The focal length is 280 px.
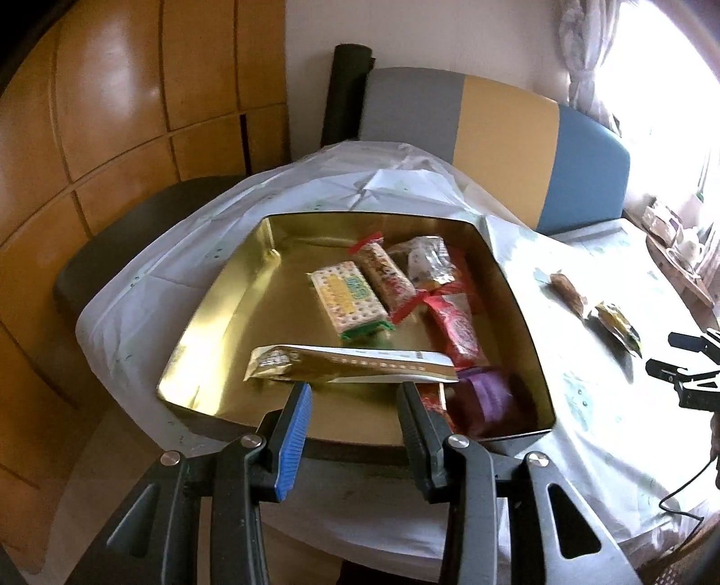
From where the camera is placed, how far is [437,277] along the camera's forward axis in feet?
0.893

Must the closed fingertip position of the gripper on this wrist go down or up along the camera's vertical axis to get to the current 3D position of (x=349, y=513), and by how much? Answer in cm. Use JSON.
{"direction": "down", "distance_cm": 9.7}

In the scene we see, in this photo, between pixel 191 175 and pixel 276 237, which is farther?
pixel 191 175

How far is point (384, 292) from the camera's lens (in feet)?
0.865

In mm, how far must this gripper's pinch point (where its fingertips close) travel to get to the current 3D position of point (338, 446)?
39

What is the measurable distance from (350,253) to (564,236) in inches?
35.92

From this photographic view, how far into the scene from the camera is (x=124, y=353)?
9.18 inches

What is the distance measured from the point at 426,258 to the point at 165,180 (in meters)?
0.895

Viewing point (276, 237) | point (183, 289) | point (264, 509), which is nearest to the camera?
point (264, 509)

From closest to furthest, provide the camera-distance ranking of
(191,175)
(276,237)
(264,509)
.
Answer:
(264,509), (276,237), (191,175)

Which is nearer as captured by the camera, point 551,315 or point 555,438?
point 555,438

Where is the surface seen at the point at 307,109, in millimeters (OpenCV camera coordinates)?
(-235, -1047, 1121)

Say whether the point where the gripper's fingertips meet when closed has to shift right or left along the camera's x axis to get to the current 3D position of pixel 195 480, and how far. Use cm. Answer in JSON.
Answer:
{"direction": "left", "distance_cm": 4.4}

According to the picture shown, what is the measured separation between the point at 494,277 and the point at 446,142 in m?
0.822

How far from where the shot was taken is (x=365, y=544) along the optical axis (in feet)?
0.443

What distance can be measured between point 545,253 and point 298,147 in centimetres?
135.0

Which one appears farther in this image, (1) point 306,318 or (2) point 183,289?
(2) point 183,289

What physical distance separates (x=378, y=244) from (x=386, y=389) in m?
0.170

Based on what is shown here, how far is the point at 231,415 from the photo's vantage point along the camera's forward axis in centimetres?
19.8

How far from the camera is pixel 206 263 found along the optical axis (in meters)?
0.345

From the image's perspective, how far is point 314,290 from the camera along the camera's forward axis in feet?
0.983

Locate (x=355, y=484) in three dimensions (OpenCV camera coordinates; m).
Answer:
(0.001, 0.116, 0.163)

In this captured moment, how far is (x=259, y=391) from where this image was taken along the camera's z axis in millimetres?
215

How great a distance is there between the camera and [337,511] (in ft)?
0.494

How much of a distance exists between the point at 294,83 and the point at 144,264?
1.284m

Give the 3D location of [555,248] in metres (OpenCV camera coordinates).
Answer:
(0.374, -0.122, 0.405)

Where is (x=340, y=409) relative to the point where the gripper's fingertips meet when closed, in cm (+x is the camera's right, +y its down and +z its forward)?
(-1.0, 3.8, 7.4)
